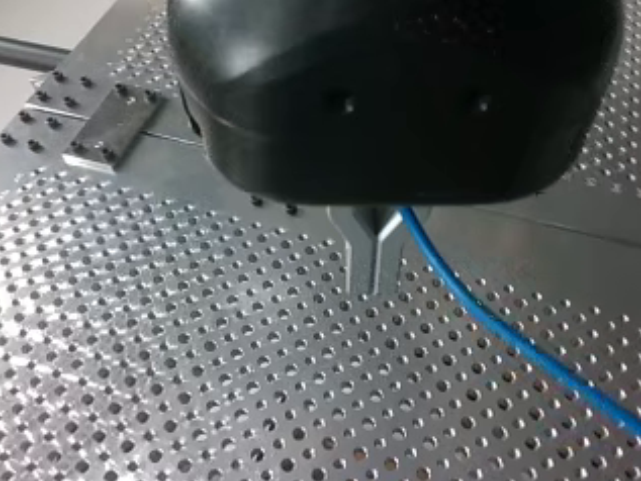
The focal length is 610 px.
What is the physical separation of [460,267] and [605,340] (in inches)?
4.35

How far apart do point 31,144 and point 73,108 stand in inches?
2.16

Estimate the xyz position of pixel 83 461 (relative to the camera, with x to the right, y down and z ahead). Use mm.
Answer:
(-146, 137, 379)

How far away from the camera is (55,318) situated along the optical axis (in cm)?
44.3

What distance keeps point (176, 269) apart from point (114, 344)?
0.07 meters

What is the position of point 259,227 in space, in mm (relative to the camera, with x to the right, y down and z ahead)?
(-48, -10, 489)

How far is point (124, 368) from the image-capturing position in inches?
16.41

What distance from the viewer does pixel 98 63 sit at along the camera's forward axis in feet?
2.04

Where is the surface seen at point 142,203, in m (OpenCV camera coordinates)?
(-0.146, -0.031, 0.508)

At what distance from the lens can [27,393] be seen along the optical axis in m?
0.41

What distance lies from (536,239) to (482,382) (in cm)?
13.3

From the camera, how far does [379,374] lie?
1.341 feet

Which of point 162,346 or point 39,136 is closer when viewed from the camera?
point 162,346

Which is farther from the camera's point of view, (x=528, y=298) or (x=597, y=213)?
(x=597, y=213)

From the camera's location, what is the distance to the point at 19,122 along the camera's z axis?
0.57 metres

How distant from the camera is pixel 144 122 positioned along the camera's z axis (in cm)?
56.3

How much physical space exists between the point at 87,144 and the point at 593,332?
0.44 metres

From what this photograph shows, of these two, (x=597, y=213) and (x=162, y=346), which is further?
(x=597, y=213)

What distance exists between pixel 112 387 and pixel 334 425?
0.495 ft

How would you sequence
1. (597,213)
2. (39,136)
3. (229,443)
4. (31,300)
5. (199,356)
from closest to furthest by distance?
(229,443)
(199,356)
(31,300)
(597,213)
(39,136)

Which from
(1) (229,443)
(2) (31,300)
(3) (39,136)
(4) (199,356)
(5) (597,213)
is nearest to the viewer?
(1) (229,443)

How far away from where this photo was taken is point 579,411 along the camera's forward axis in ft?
1.28

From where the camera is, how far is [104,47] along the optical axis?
0.64 metres
